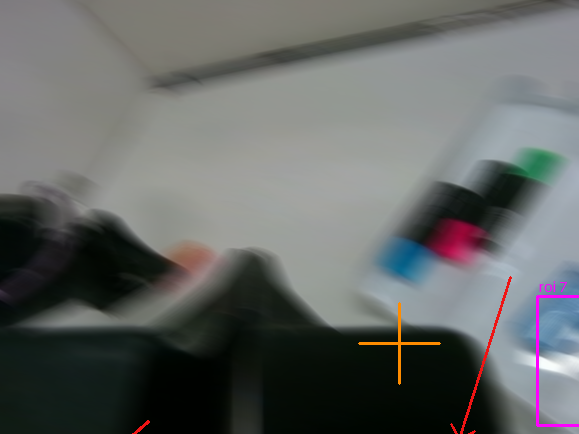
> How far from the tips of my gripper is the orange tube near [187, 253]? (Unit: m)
It's 0.389 m.
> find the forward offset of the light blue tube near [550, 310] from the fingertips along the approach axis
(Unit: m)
About 0.042 m, forward only.
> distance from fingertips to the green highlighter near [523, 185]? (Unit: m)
The gap is 0.296 m.
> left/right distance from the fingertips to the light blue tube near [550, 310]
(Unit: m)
I'd say 0.210 m to the right.
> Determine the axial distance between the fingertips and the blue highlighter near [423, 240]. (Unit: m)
It's 0.125 m.
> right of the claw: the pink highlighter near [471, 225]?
Yes
